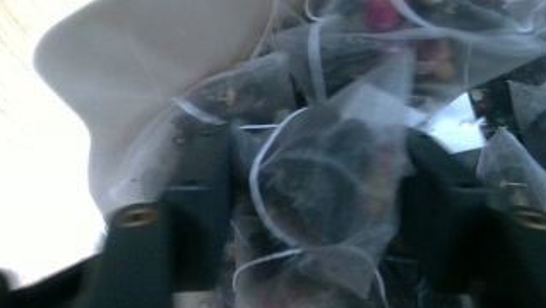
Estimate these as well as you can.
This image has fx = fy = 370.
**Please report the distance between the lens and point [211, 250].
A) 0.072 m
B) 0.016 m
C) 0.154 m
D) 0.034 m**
A)

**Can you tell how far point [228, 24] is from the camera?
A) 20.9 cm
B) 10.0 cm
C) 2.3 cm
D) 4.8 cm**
B)

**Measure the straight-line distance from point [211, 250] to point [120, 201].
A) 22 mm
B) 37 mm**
B)

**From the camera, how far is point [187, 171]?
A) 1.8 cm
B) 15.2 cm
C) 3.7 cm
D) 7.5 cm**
D)

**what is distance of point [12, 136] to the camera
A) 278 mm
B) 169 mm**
B)

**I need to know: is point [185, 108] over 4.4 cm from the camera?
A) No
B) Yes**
B)

